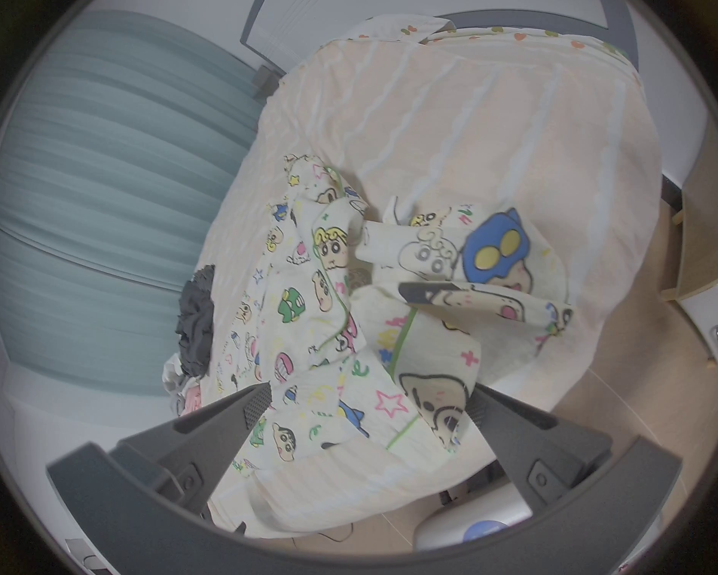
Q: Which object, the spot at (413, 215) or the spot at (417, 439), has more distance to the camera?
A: The spot at (413, 215) sits farther back.
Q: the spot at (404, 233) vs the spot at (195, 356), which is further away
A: The spot at (195, 356) sits farther back.
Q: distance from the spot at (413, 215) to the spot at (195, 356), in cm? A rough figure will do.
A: I get 68 centimeters.
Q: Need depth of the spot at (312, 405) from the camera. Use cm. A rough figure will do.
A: Looks like 17 centimeters.
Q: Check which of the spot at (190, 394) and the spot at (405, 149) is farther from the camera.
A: The spot at (190, 394) is the farther one.
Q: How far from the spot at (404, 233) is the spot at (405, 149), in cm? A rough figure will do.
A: 13 centimeters
